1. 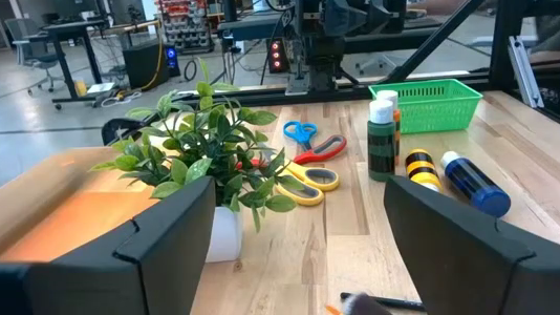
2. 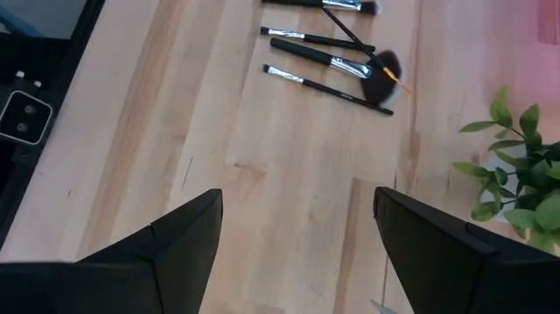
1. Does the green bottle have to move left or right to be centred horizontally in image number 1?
left
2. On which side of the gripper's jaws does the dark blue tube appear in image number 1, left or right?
right
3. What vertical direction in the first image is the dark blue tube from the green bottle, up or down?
down
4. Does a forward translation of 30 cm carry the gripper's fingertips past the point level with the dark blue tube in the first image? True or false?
true
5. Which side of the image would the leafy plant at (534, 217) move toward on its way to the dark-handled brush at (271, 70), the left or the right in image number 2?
left
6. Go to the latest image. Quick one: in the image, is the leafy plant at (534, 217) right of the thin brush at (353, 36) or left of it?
right
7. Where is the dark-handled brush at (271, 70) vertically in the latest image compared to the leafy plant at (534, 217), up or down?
up
